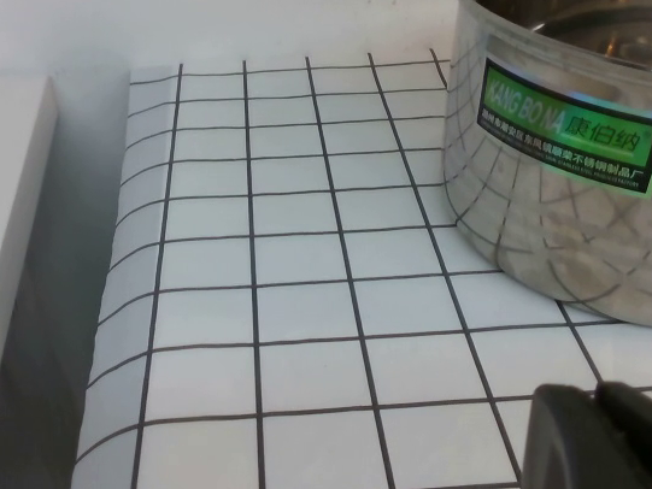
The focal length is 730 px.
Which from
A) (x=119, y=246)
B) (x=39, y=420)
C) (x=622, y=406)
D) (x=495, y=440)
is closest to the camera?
(x=622, y=406)

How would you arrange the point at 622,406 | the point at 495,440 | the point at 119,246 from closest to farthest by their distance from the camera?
1. the point at 622,406
2. the point at 495,440
3. the point at 119,246

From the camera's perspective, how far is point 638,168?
32.2 centimetres

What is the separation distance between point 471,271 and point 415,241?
38mm

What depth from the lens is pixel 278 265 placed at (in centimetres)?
40.5

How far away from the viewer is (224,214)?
44.3cm

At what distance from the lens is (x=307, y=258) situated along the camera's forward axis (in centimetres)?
41.0

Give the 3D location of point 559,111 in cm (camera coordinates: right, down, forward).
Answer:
(10.3, -5.9, 32.8)

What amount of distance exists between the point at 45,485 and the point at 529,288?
50.5 cm

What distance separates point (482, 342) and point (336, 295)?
0.078 m

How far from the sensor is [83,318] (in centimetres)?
73.8

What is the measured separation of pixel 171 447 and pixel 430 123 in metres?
0.315

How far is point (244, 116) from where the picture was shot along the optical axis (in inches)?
21.30

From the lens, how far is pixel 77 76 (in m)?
0.593

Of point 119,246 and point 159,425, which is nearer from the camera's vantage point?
point 159,425

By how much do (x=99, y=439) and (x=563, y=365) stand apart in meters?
0.215

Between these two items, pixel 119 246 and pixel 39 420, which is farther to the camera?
pixel 39 420

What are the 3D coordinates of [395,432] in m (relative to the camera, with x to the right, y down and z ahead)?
(0.030, 0.082, 0.317)

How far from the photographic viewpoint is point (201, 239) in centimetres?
42.5

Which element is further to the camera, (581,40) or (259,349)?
(581,40)

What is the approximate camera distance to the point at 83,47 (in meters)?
0.579

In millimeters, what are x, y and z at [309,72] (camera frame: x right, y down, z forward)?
(-14, -140, 595)

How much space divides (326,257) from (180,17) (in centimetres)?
27.3
